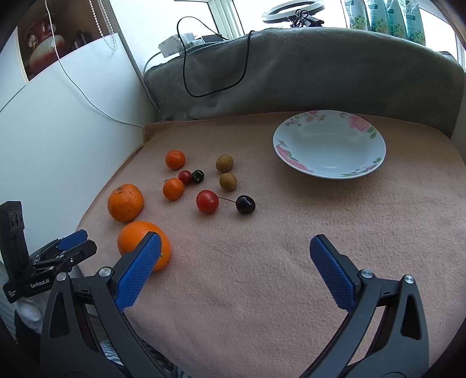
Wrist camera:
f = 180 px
(1) Quick check: how far is the smaller red tomato at (206,200) from the floral plate at (322,143)? Report lengths in meters. A rough figure will do.
Solution: 0.20 meters
(2) how wide the smaller red tomato at (206,200) is? Report lengths in meters. A rough figure will do.
Solution: 0.03 meters
(3) how far between the large orange at (125,203) and the dark cherry at (198,175)
Report lengths in meters. A rough figure will do.
Solution: 0.14 meters
(4) Can you see whether the smaller red tomato at (206,200) or the dark cherry at (198,175) is farther from the camera?
Solution: The dark cherry
